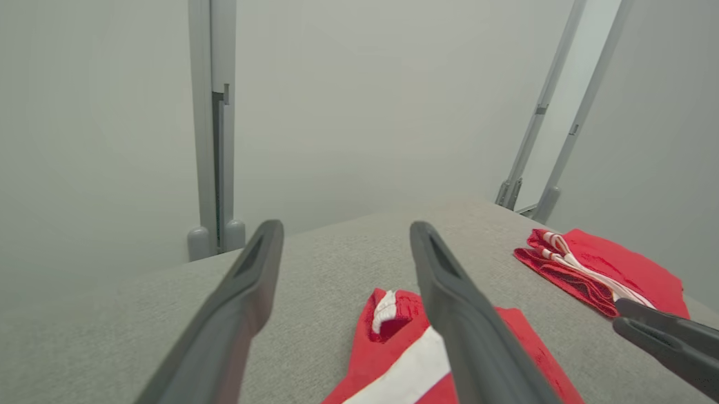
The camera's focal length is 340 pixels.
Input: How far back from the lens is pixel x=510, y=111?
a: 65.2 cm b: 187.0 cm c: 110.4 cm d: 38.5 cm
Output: c
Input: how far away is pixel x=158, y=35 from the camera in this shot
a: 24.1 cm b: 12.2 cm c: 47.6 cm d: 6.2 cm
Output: c
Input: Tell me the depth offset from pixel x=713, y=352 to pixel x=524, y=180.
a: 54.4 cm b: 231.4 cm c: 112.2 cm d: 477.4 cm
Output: c
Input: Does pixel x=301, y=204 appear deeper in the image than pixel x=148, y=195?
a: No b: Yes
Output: b
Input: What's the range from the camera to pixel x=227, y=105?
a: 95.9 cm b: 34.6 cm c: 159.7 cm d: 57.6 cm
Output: d
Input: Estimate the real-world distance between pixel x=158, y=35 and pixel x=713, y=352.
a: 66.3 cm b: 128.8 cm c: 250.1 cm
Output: a
